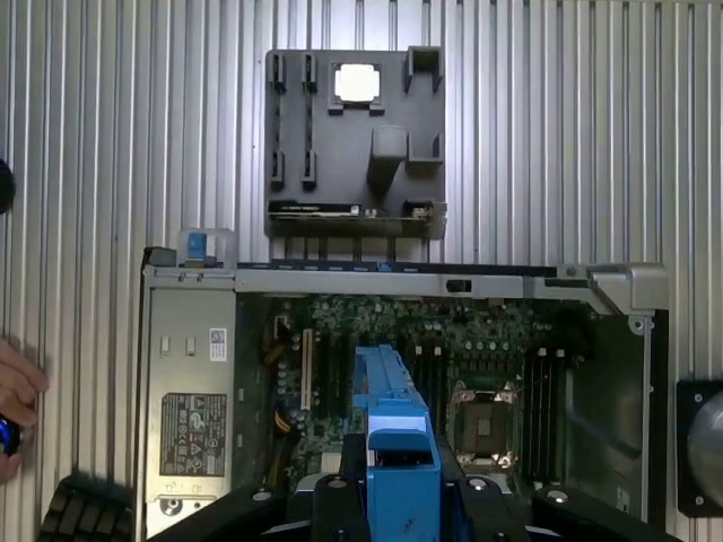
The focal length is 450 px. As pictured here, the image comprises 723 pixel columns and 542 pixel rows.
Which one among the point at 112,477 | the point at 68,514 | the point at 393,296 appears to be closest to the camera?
the point at 393,296

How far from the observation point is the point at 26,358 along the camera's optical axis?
505mm

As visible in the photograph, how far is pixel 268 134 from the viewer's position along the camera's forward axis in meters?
0.50

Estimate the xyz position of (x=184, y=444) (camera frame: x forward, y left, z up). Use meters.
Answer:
(0.343, 0.137, -0.131)

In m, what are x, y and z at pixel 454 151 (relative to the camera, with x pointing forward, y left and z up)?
(0.518, -0.110, 0.145)

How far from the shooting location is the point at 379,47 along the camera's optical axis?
0.52 meters

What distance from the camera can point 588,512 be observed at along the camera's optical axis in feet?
0.29

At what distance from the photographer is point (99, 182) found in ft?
1.68

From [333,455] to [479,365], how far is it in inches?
7.45

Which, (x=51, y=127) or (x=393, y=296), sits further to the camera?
(x=51, y=127)

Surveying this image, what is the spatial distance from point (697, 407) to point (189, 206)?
63.9cm

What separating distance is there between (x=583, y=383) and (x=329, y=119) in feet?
1.32

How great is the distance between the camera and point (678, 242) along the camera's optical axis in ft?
1.72

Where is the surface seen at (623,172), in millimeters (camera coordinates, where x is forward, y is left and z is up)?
(523, -311, 124)

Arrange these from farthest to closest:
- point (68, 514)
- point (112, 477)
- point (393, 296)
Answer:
1. point (112, 477)
2. point (68, 514)
3. point (393, 296)

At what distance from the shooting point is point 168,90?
0.51 metres

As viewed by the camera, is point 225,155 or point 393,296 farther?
point 225,155

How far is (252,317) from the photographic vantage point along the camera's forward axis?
396mm

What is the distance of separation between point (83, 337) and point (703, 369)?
0.73 metres

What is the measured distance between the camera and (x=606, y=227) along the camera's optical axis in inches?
20.49

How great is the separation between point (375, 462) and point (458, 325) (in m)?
0.40

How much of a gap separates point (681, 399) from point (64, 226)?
0.75 m

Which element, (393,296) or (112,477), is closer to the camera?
(393,296)
